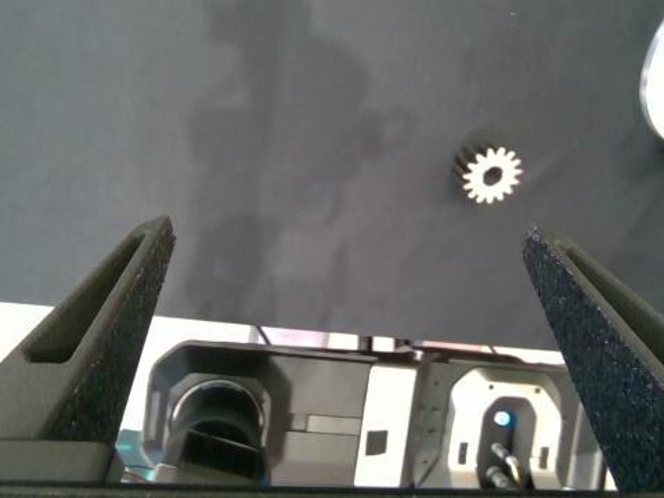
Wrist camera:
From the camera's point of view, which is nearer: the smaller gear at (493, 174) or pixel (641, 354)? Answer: pixel (641, 354)
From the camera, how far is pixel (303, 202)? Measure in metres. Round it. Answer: 0.35 metres
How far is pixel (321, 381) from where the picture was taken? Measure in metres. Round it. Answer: 0.48 metres
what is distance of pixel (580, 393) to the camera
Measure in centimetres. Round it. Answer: 10 centimetres
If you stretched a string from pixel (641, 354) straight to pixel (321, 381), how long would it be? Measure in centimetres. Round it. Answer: 42 centimetres
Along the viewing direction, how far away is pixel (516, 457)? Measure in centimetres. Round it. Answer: 55 centimetres
